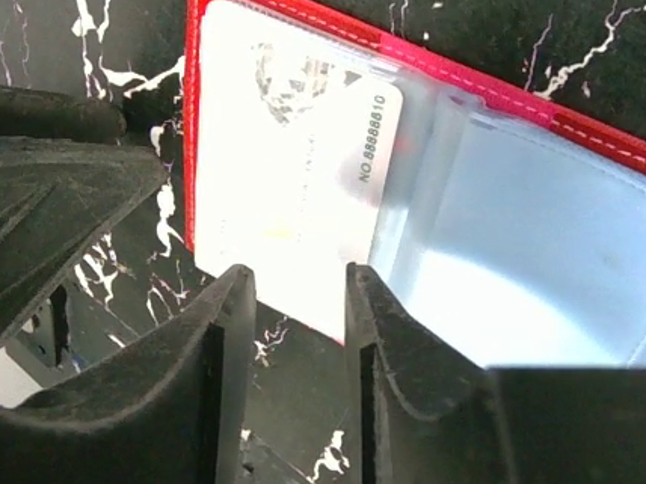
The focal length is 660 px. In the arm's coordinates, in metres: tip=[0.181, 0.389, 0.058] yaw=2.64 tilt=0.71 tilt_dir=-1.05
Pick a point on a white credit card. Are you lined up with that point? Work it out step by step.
White credit card: pixel (299, 104)
Spot straight below the gripper: (367, 220)
Offset right in the image ≈ -0.020 m
Offset up in the image ≈ 0.029 m
Image right, in the arm's axes = (cos(yaw), sin(yaw)) = (cos(2.64), sin(2.64)) = (-0.877, 0.481)
Image up, in the arm's axes = (-sin(yaw), cos(yaw)) = (-0.481, -0.877)
Move = offset right × image right + offset up × image up = -0.020 × (-0.877, 0.481) + 0.029 × (-0.481, -0.877) = (0.004, -0.035) m
New position = tip + move = (0.181, 0.389) + (0.004, -0.035) = (0.185, 0.354) m
Length of the move = √(0.004² + (-0.035)²) = 0.035 m
Lined up (within 0.02 m)? 0.035 ≥ 0.02, so no
